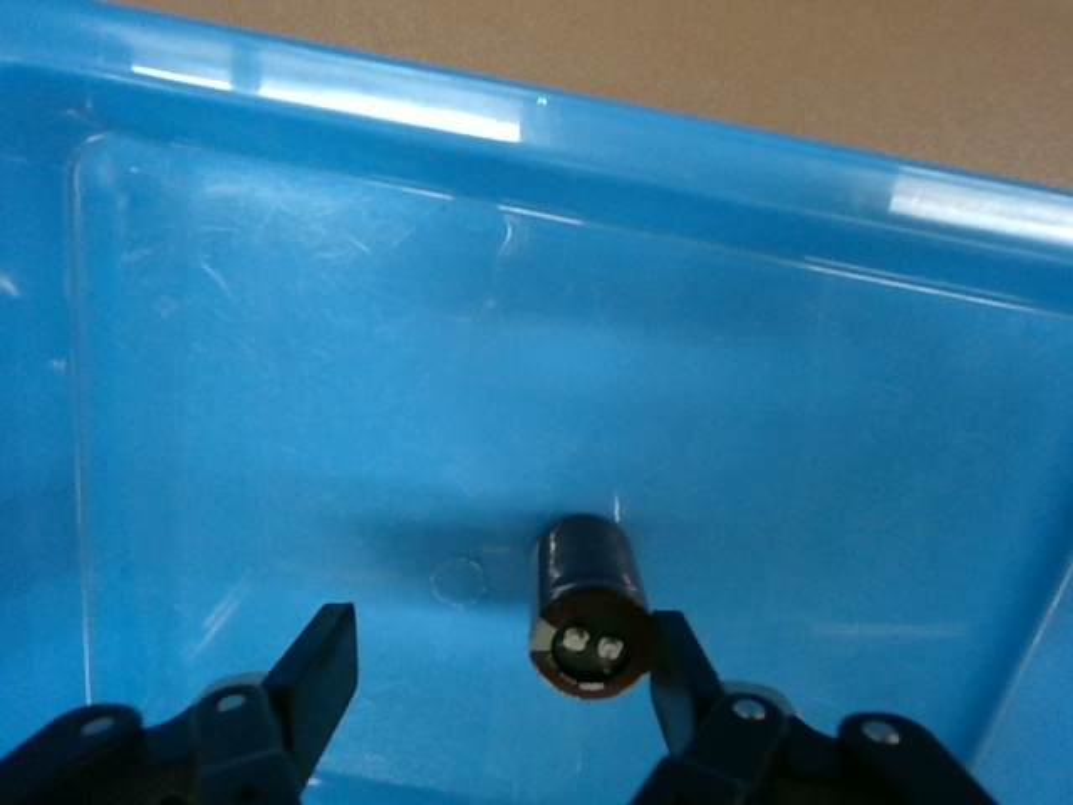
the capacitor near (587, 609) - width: 1.1 in
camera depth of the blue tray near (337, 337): 6.7 in
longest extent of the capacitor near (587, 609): 1.9 in
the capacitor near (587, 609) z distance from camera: 5.8 in
